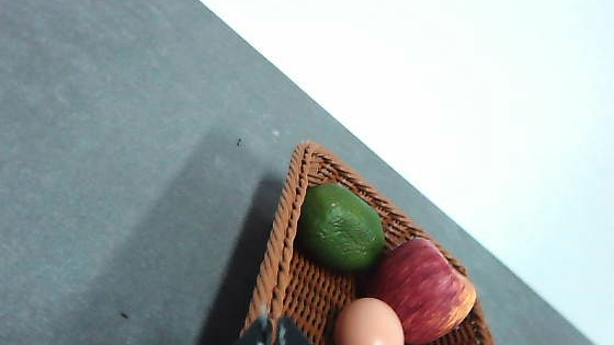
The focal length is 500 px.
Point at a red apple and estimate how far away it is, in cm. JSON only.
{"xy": [430, 295], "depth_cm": 35.0}
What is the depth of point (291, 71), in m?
0.720
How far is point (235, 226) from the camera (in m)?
0.368
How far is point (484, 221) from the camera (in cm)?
78.6
